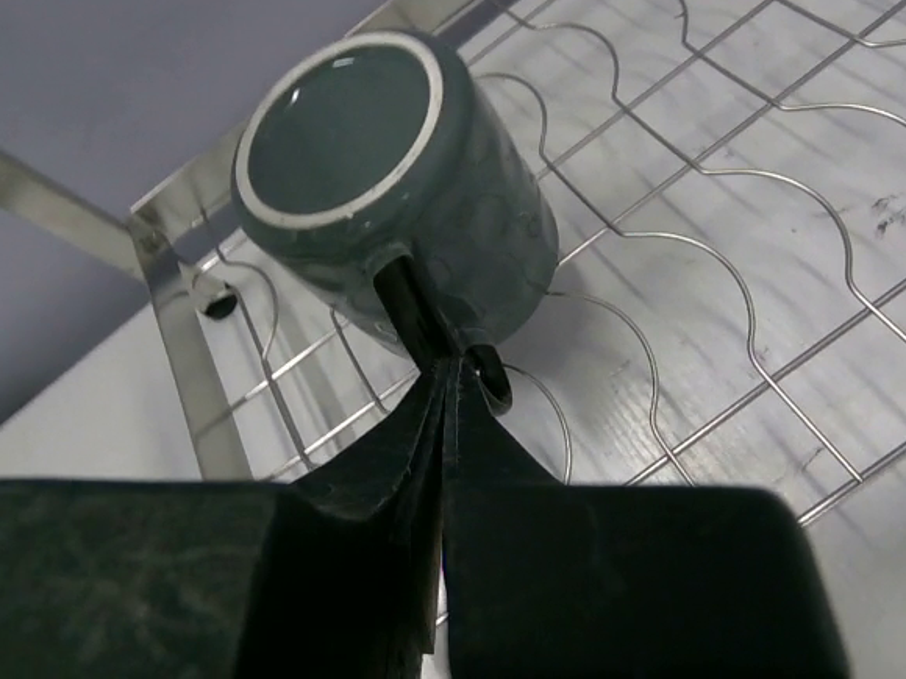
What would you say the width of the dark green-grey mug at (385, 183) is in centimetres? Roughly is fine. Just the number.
8
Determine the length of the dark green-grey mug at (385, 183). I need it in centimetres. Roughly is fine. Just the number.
11
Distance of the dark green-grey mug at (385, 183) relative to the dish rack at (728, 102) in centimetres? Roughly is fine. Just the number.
21
